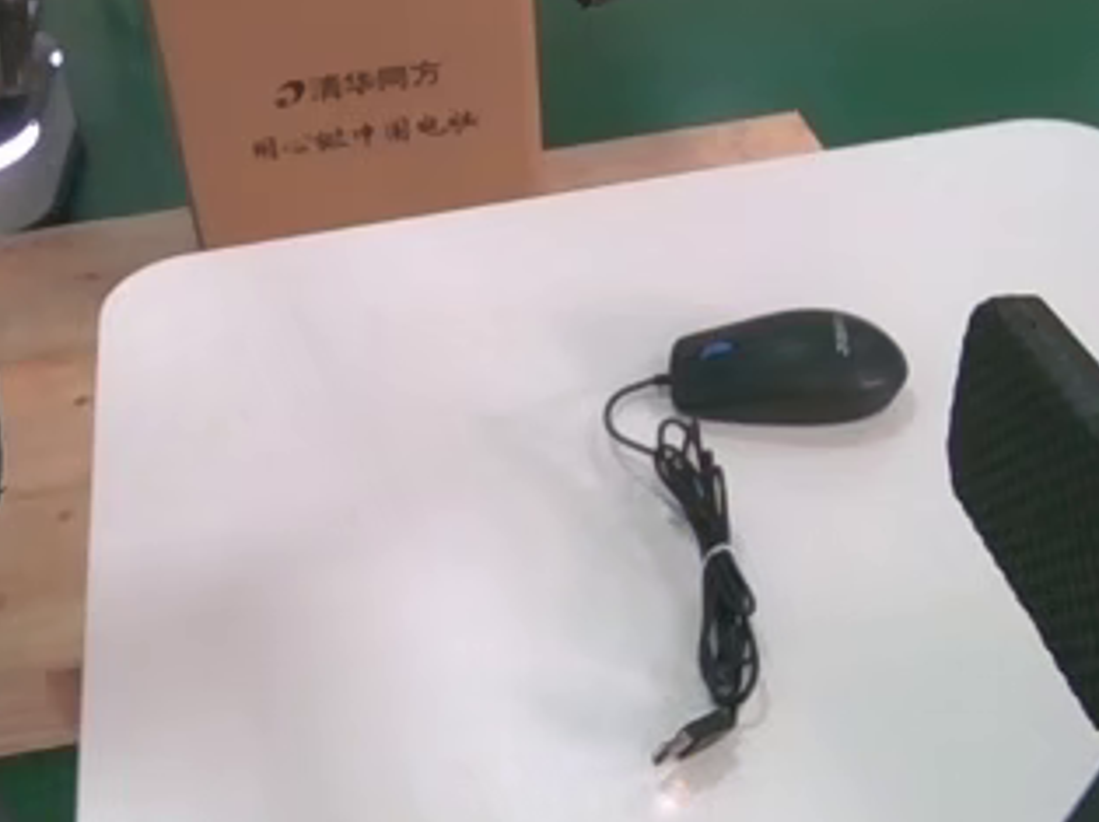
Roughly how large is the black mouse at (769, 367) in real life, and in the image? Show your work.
Physical size ≈ 10.3 cm
Opposite edges: (670, 367), (908, 367)
Size in the image = 908 − 670 = 238 px
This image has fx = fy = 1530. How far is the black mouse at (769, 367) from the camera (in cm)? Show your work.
Depth = focal length × physical size ÷ size in the image = 1530 × 10.3 ÷ 238 = 66.2 cm
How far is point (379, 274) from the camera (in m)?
0.782
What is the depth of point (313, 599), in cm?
59.4
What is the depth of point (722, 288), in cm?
75.9
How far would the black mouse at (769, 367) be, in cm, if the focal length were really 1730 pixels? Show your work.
Depth = focal length × physical size ÷ size in the image = 1730 × 10.3 ÷ 238 = 74.9 cm
